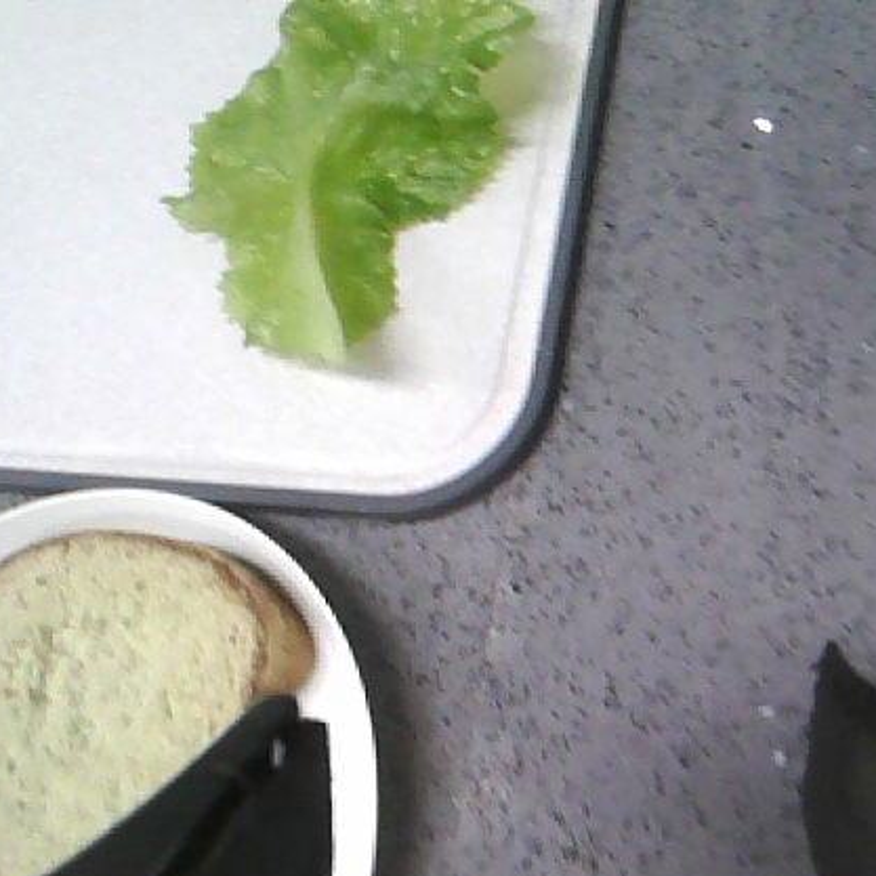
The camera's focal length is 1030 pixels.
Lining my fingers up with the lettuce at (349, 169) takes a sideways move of 6.6 cm to the left.
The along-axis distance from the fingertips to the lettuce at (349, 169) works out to 24.7 cm.
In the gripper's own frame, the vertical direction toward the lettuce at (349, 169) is up.
